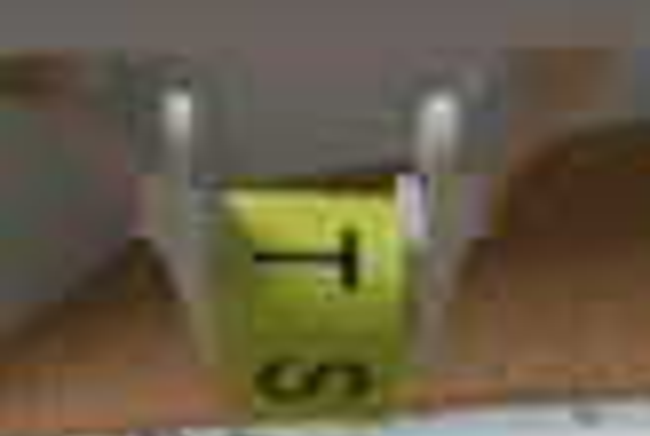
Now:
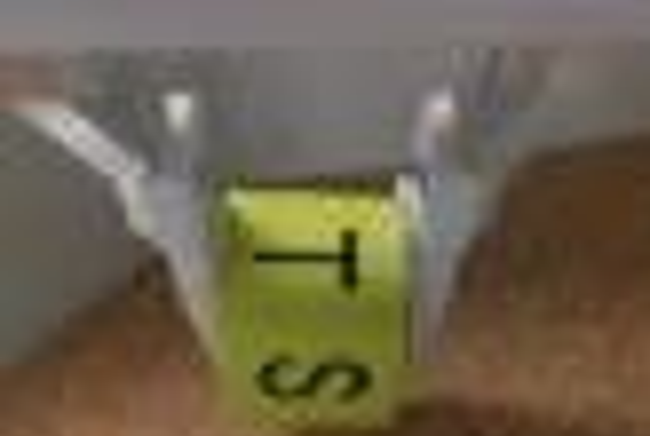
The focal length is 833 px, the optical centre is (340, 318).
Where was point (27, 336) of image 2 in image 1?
[14, 313]
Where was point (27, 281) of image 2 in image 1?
[13, 270]
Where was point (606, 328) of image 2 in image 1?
hidden
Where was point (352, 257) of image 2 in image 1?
moved
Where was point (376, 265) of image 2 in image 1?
moved
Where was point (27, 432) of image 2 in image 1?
[17, 376]
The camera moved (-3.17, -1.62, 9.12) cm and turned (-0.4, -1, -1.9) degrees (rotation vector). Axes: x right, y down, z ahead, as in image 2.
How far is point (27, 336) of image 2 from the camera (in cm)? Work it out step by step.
In image 1: (14, 313)
Lens distortion: small
Without the rotation = (14, 313) rotated by (0.4, 1, 1.9) degrees = (31, 297)
Parallax in y = 297 − 336 = -39 px
Pixels from centre = 297 − 318 = -21 px
Depth = (focal length × move down − pixels from centre × move ahead) / parallax = (833 × (-1.62) − (-21) × 9.12) / (-39) = (-1349.46 − (-191.52)) / (-39) = -1157.94 / (-39) = 29.7 cm
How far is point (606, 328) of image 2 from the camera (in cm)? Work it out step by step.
In image 1: hidden, so can't triangulate
Depth by eye ≈ 23.6 cm
